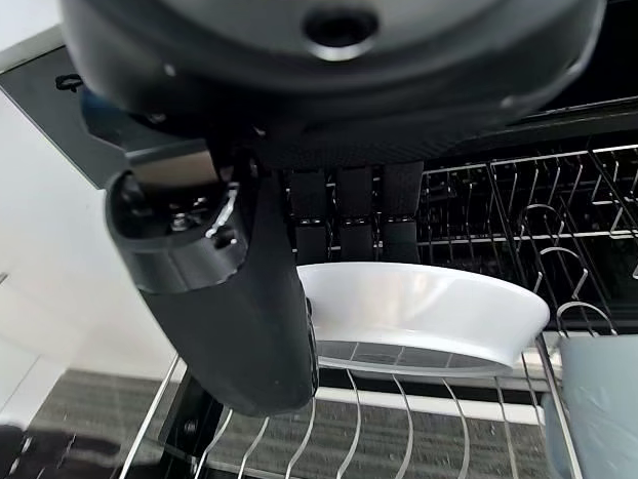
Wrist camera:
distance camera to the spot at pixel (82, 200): 28.0 cm
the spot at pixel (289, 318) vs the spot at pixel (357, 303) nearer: The spot at pixel (289, 318)
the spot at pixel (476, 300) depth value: 12.2 cm
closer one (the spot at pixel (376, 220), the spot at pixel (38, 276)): The spot at pixel (376, 220)
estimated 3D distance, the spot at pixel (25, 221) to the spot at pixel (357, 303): 38.5 cm
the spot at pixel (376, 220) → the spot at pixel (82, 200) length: 28.5 cm
